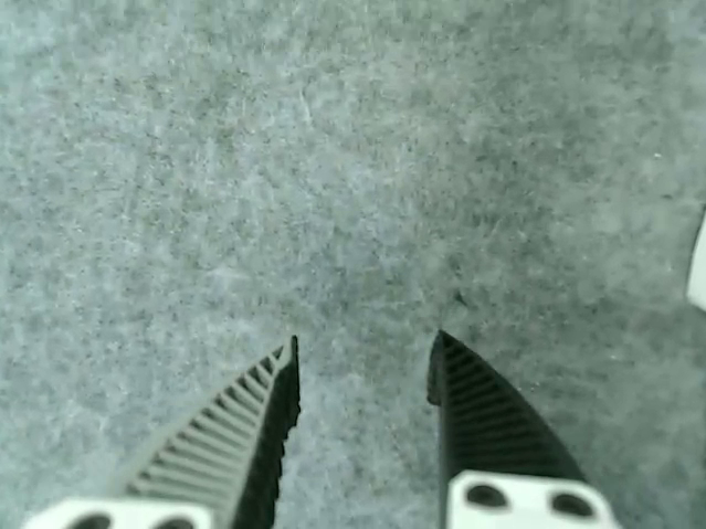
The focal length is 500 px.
- Tell me the distance from the camera to the surface at <560, 287>. Answer in centimeters. Just the number.
= 15.0
- What's the range from the camera to the surface at <388, 64> (centimeters)? Just the number.
= 15.0
- How far into the scene is the surface at <522, 21>, counting from the camera (centimeters)? Just the number.
= 15.0
- How far is it from the surface at <560, 287> over to the surface at <441, 356> (centimeters)? Just the number.
= 5.4
- how far is the surface at <522, 21> from the surface at <388, 64> in real life
Answer in centimeters. Just the number.
= 4.2
